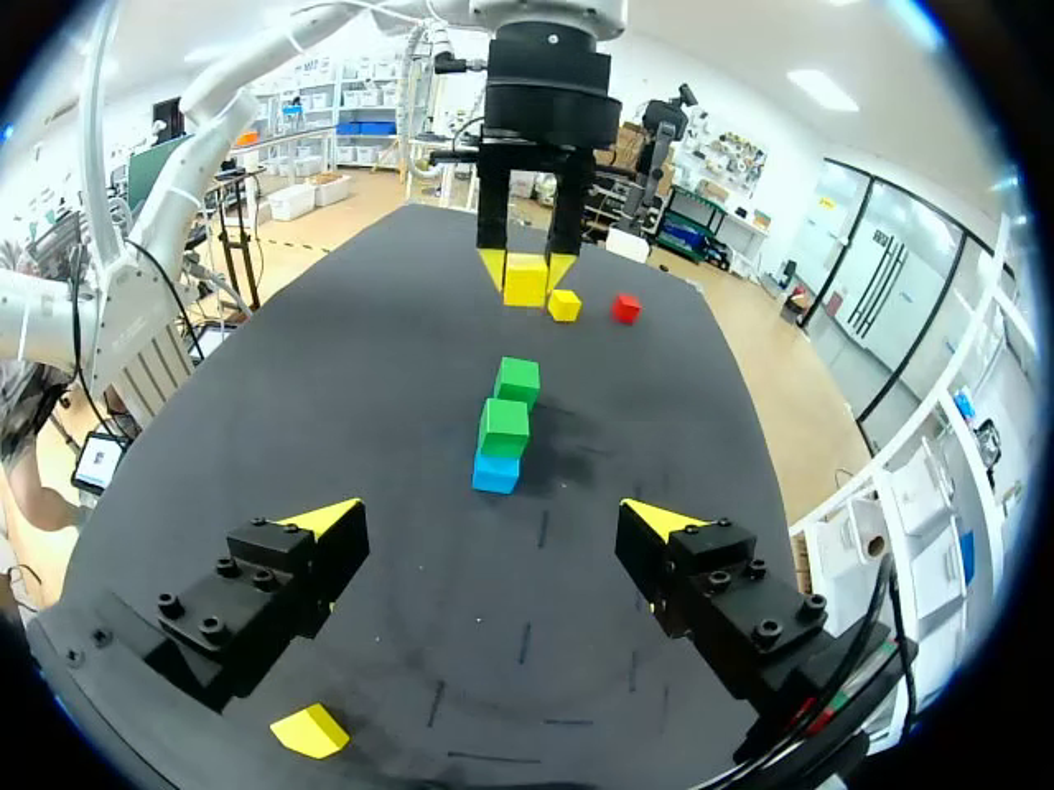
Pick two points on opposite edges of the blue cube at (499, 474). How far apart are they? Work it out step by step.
Physical size ≈ 3.2 cm
Opposite edges: (473, 471), (517, 477)
Size in the image = √((517 - 473)² + (477 - 471)²) = 44 px
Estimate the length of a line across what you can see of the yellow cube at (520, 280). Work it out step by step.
Physical size ≈ 2.9 cm
Opposite edges: (506, 279), (546, 282)
Size in the image = √((546 - 506)² + (282 - 279)²) = 40 px
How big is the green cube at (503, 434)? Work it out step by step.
Physical size ≈ 3.9 cm
Opposite edges: (502, 456), (507, 400)
Size in the image = √((507 - 502)² + (456 - 400)²) = 56 px
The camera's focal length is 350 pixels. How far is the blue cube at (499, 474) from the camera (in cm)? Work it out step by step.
Distance from the camera = focal length · physical size / size in the image = 350 · 3.2 / 44 = 25.5 cm
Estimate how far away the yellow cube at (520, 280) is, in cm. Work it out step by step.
Distance from the camera = focal length · physical size / size in the image = 350 · 2.9 / 40 = 25.4 cm
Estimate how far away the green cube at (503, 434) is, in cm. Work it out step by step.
Distance from the camera = focal length · physical size / size in the image = 350 · 3.9 / 56 = 24.4 cm
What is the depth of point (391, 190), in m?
3.005
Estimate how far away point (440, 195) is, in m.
2.692
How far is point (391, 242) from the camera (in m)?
0.528
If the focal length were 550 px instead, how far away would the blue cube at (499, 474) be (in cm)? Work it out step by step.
Distance from the camera = focal length · physical size / size in the image = 550 · 3.2 / 44 = 40.0 cm
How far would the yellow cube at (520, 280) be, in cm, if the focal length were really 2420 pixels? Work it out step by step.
Distance from the camera = focal length · physical size / size in the image = 2420 · 2.9 / 40 = 175.4 cm
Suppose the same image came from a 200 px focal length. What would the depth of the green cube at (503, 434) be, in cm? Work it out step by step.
Distance from the camera = focal length · physical size / size in the image = 200 · 3.9 / 56 = 13.9 cm
